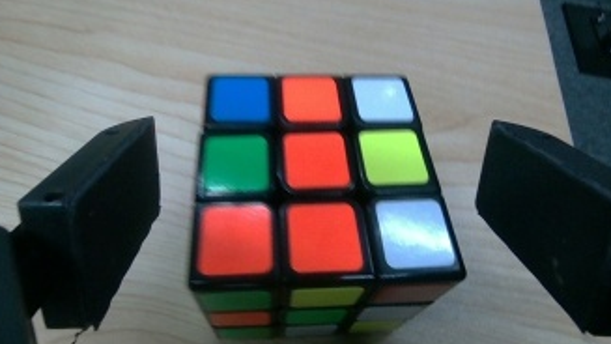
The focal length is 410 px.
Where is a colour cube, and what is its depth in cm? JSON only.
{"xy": [326, 257], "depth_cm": 8.1}
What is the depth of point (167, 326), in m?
0.12
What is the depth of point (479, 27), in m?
0.21
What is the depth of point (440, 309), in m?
0.13
